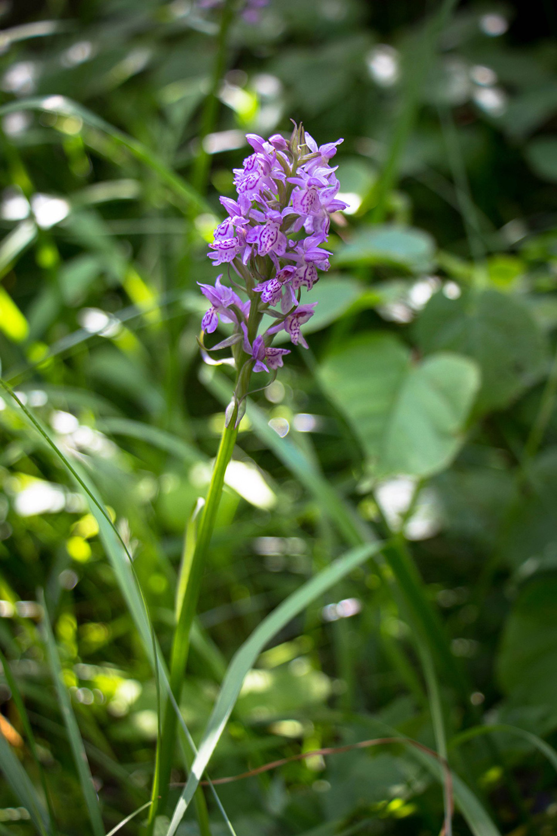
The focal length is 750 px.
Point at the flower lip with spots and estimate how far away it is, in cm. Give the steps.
Pixel: (262, 353)
Edges: (242, 329), (281, 365)
Span in the image = √((281 - 242)² + (365 - 329)²) = 53 px
Actual span ≈ 1.2 cm
Depth = focal length × actual span / span in the image = 750 × 1.2 / 53 = 17.0 cm
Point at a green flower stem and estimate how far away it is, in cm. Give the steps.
Pixel: (189, 611)
Edges: (152, 821), (236, 411)
Span in the image = √((236 - 152)² + (821 - 411)²) = 419 px
Actual span ≈ 9.9 cm
Depth = focal length × actual span / span in the image = 750 × 9.9 / 419 = 17.7 cm
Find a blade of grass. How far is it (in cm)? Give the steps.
Pixel: (356, 532)
Edges: (212, 369), (471, 692)
Span in the image = √((471 - 212)² + (692 - 369)²) = 414 px
Actual span ≈ 13.4 cm
Depth = focal length × actual span / span in the image = 750 × 13.4 / 414 = 24.3 cm
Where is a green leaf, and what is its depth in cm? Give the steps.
Pixel: (400, 402)
Edges: (331, 355), (459, 444)
Span in the image = √((459 - 331)² + (444 - 355)²) = 156 px
Actual span ≈ 5.8 cm
Depth = focal length × actual span / span in the image = 750 × 5.8 / 156 = 27.9 cm
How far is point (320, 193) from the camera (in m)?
0.160
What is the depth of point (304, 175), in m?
0.157
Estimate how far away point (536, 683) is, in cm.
27.5
